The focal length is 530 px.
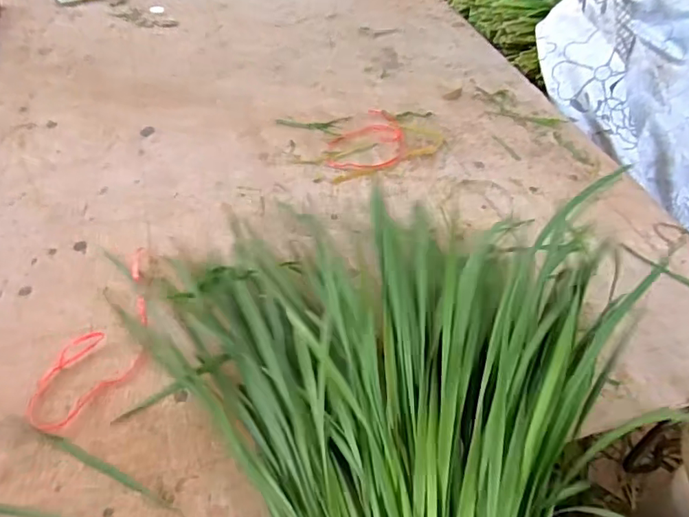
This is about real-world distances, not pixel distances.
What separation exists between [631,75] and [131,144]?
74.4 centimetres

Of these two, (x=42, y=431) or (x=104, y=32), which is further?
(x=104, y=32)

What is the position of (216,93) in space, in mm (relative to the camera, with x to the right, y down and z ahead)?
(-187, -242, 778)

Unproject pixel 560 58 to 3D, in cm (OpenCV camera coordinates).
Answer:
(33.0, -30.5, 81.1)

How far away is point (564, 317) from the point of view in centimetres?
36.4

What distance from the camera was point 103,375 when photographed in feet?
1.481

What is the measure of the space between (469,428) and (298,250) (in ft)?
0.971

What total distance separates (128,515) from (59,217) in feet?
1.124

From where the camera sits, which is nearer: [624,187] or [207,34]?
[624,187]

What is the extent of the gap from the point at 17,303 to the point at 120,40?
0.543 metres

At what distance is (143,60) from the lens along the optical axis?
0.828 metres

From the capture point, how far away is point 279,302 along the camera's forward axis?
1.578 feet

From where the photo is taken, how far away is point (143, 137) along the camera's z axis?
691 mm

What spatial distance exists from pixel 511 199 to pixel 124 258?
1.482ft

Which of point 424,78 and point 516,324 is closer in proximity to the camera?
point 516,324

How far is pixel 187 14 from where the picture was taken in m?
0.941

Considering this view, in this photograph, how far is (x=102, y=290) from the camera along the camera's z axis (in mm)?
515

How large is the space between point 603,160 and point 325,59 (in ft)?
1.494

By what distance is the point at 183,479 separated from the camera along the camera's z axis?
0.399 metres

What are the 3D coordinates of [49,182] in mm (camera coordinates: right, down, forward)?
(-346, -89, 622)

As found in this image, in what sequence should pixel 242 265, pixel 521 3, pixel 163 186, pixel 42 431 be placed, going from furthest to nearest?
pixel 521 3 > pixel 163 186 > pixel 242 265 > pixel 42 431

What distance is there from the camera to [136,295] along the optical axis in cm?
51.1

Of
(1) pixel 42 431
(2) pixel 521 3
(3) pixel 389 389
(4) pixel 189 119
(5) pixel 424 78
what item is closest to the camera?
(3) pixel 389 389
